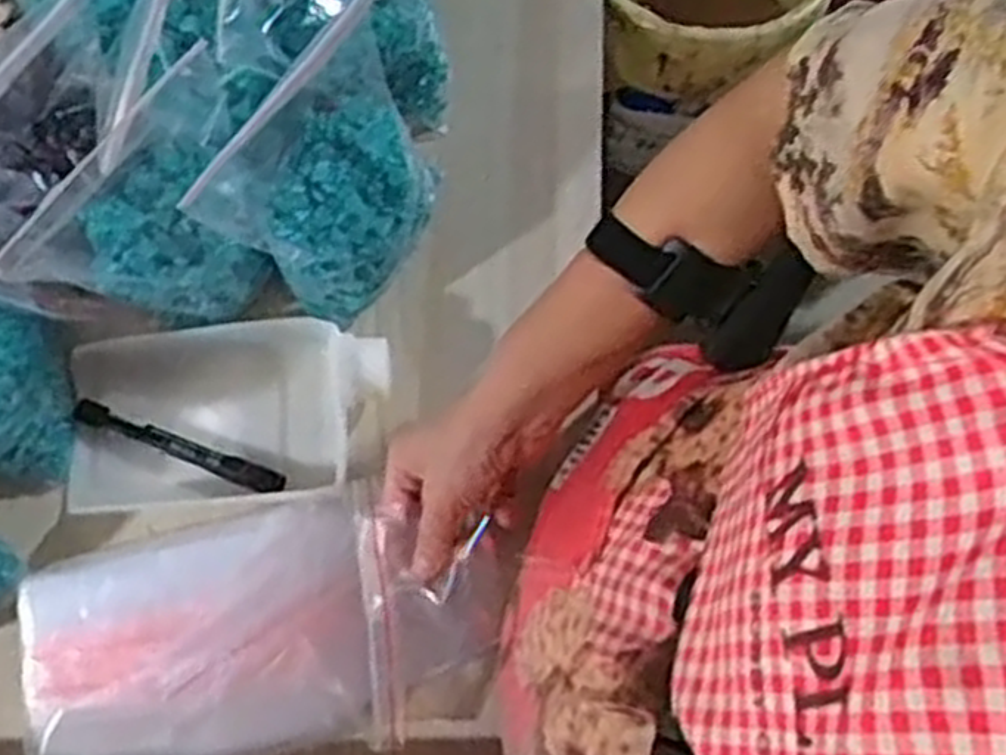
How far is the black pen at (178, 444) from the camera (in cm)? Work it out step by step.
Edges: (74, 407), (283, 488)
Actual size across the view ≈ 13.8 cm
Size in the image = sqrt((283 - 74)^2 + (488 - 407)^2) = 224 px
Focal length ≈ 1100 px
Distance from the camera = focal length * actual size / size in the image = 1100 * 13.8 / 224 = 67.8 cm
